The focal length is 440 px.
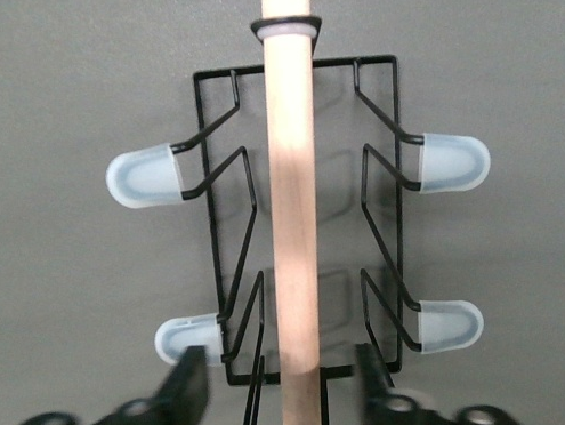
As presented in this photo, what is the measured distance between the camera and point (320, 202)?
1.003 ft

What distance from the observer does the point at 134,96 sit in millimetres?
295

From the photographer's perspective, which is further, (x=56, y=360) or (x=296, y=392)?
(x=56, y=360)

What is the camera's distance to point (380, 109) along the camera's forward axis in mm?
290

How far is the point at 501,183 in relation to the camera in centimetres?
29.8

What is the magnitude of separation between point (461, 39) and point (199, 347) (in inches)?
9.75

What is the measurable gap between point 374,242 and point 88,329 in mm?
219

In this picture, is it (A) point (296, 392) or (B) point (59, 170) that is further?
(B) point (59, 170)

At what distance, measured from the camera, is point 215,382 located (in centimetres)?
33.7

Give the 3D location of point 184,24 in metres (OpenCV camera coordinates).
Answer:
(-0.062, -0.119, 0.285)

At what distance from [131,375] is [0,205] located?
0.153m

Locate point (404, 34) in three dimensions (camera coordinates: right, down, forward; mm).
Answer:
(79, -114, 280)

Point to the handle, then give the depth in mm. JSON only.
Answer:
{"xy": [290, 170], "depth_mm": 128}

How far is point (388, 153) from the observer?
0.297 metres

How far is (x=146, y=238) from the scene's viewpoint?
315 millimetres

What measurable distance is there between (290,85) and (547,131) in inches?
9.66

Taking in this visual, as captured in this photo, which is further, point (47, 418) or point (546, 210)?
point (546, 210)

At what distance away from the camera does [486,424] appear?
100 mm
